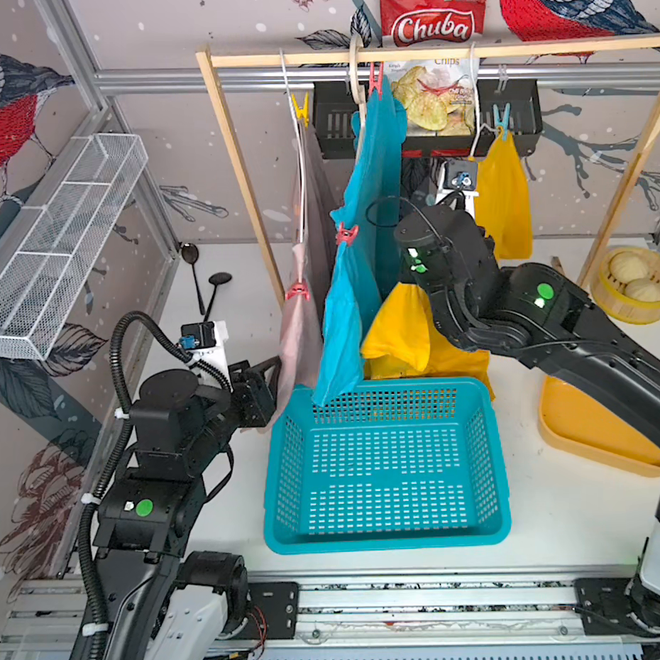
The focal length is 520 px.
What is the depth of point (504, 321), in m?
0.430
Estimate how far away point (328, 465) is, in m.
0.890
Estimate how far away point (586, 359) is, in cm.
43.3
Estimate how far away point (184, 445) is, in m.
0.524
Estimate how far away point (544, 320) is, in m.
0.431
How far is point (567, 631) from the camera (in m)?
0.733
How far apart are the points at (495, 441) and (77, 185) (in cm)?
80.6
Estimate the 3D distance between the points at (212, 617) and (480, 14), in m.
0.962
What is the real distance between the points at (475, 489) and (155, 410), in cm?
54.6
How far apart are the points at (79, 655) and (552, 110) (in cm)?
108.2
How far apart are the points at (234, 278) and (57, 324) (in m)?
0.484
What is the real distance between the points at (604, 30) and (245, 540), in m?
1.061
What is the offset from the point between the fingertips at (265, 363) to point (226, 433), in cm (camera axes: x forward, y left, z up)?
-12.8, 1.3, -6.3
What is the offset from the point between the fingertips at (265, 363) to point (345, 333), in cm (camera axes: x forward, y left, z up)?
-8.6, -12.2, 4.9
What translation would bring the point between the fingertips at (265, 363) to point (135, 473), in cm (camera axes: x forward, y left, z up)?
-19.4, 8.7, -8.5
